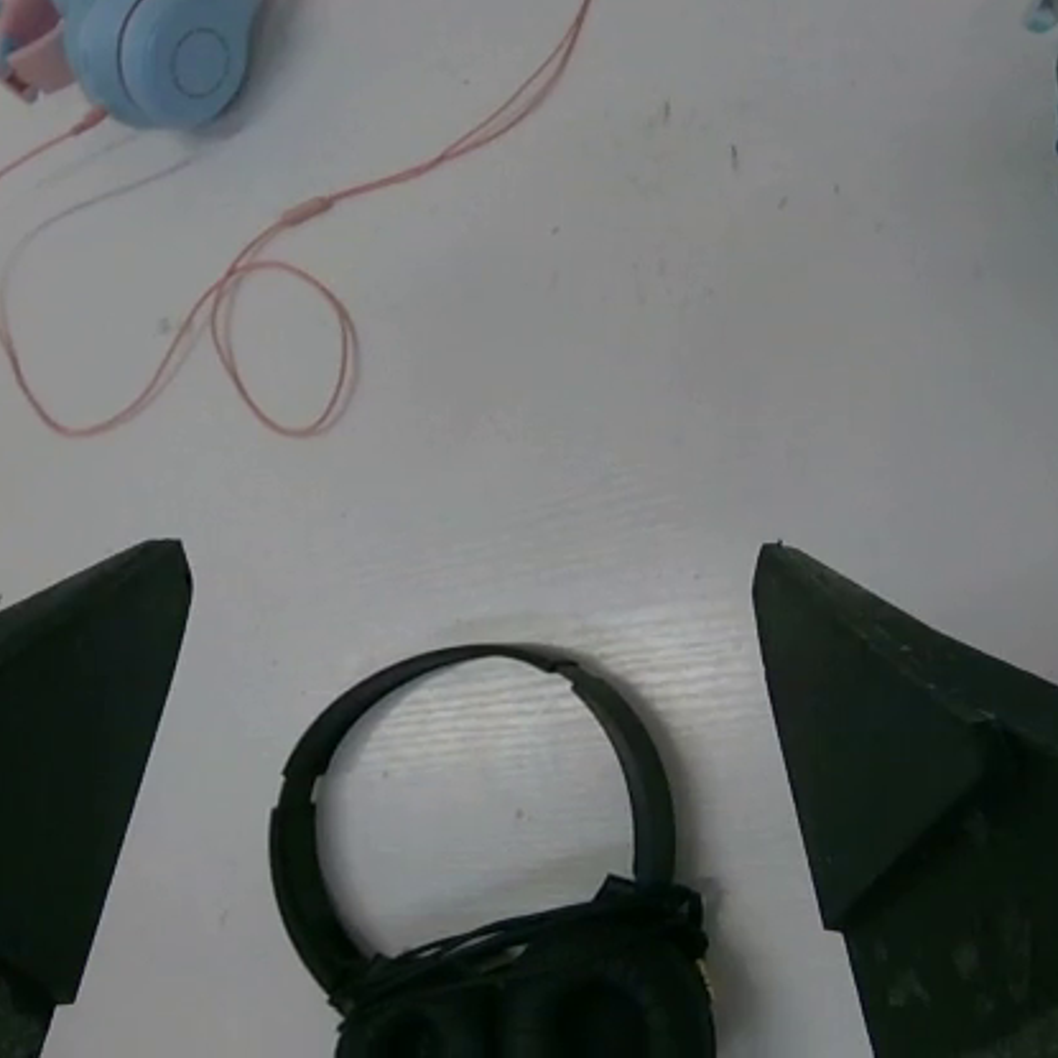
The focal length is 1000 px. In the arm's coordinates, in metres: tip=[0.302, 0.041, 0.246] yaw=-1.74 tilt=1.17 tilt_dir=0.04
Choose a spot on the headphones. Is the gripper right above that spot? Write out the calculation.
Headphones: at (597, 975)
Spot straight below the gripper: (784, 644)
Error right in the image ≈ -0.056 m
Error up in the image ≈ -0.104 m
Image right, in the arm's axes = (cos(yaw), sin(yaw)) = (cos(-1.74), sin(-1.74)) = (-0.168, -0.986)
Image up, in the arm's axes = (-sin(yaw), cos(yaw)) = (0.986, -0.168)
Move = error right * image right + error up * image up = -0.056 * (-0.168, -0.986) + (-0.104) * (0.986, -0.168) = (-0.093, 0.073) m
New position = tip + move = (0.302, 0.041) + (-0.093, 0.073) = (0.209, 0.114) m
Length of the move = sqrt((-0.093)^2 + 0.073^2) = 0.118 m
Lined up (within 0.02 m)? 0.118 >= 0.02, so no
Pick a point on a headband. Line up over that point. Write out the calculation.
Headband: at (332, 954)
Spot straight below the gripper: (784, 644)
Error right in the image ≈ -0.172 m
Error up in the image ≈ -0.115 m
Image right, in the arm's axes = (cos(yaw), sin(yaw)) = (cos(-1.74), sin(-1.74)) = (-0.168, -0.986)
Image up, in the arm's axes = (-sin(yaw), cos(yaw)) = (0.986, -0.168)
Move = error right * image right + error up * image up = -0.172 * (-0.168, -0.986) + (-0.115) * (0.986, -0.168) = (-0.084, 0.189) m
New position = tip + move = (0.302, 0.041) + (-0.084, 0.189) = (0.218, 0.230) m
Length of the move = sqrt((-0.084)^2 + 0.189^2) = 0.207 m
Lined up already (within 0.02 m)? 0.207 >= 0.02, so no
